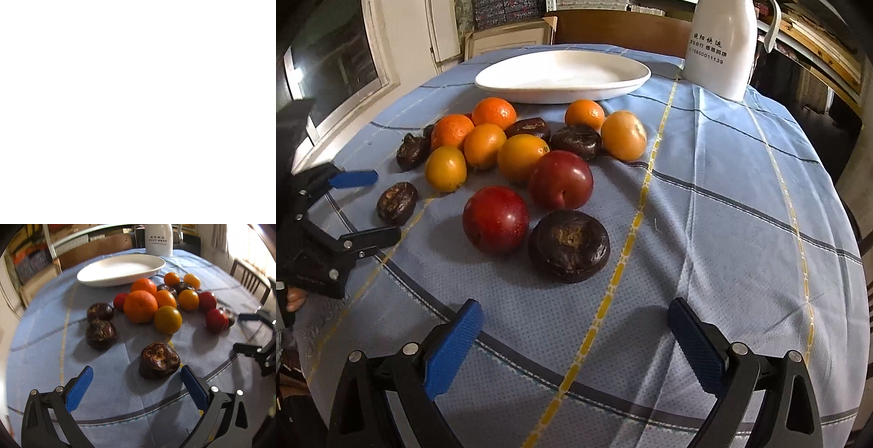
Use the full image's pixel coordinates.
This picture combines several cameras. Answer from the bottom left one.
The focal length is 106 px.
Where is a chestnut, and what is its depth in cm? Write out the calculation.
Pixel: (159, 360)
Opposite edges: (139, 358), (180, 364)
Span in pixels = √((180 - 139)² + (364 - 358)²) = 41 px
True span ≈ 4.3 cm
Distance from the camera = focal length · true span / span in pixels = 106 · 4.3 / 41 = 11.1 cm
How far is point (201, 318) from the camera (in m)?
0.155
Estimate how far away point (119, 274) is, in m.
0.264
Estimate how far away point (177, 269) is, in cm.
28.2
